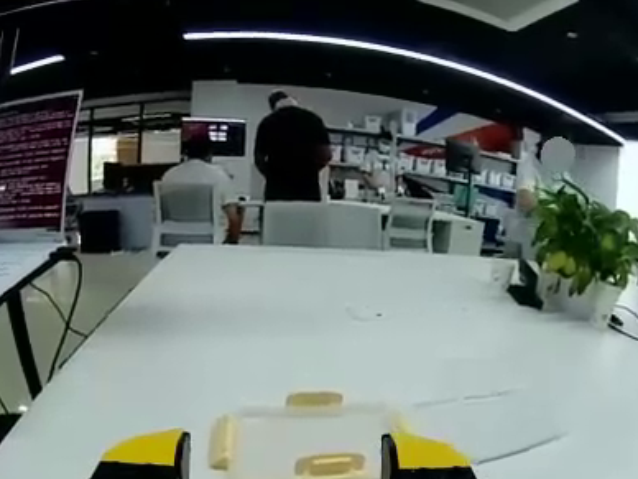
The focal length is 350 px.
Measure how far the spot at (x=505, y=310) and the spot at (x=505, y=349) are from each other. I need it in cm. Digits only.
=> 23.0
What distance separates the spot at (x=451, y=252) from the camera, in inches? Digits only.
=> 130.8
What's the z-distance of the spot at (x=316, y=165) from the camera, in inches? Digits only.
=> 104.7
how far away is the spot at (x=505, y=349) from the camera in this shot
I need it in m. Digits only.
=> 0.528
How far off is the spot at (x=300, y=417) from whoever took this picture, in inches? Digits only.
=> 13.4
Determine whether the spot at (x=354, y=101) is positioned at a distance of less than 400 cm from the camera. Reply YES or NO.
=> NO
